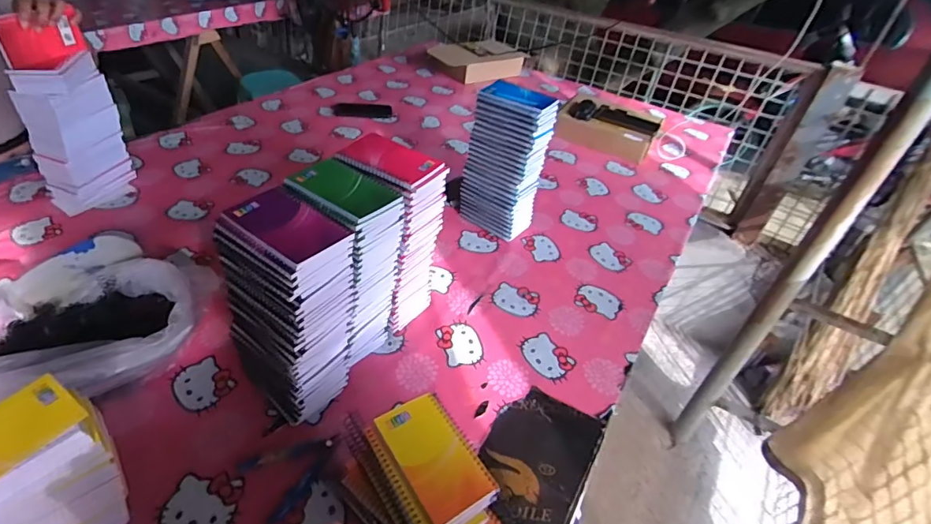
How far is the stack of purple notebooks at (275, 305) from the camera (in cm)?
60.8
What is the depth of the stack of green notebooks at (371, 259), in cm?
67.4
